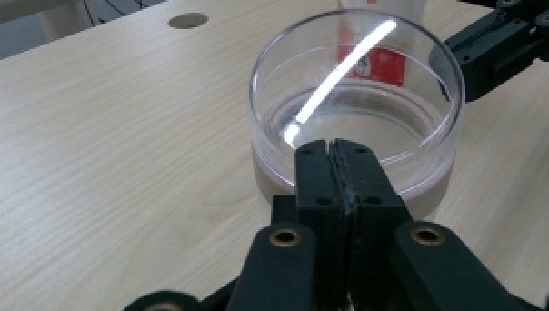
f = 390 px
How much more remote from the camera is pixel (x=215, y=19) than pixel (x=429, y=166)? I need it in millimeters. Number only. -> 384
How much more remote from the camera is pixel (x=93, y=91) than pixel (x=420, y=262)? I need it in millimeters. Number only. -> 306
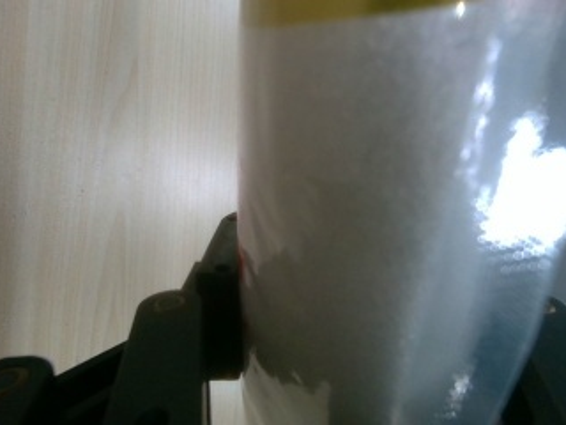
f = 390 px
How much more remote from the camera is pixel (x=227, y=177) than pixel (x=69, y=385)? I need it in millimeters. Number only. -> 290
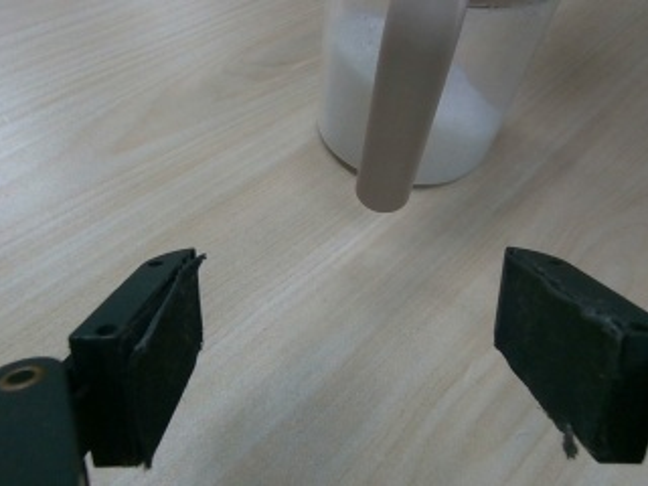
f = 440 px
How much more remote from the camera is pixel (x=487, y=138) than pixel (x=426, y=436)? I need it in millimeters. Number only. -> 52
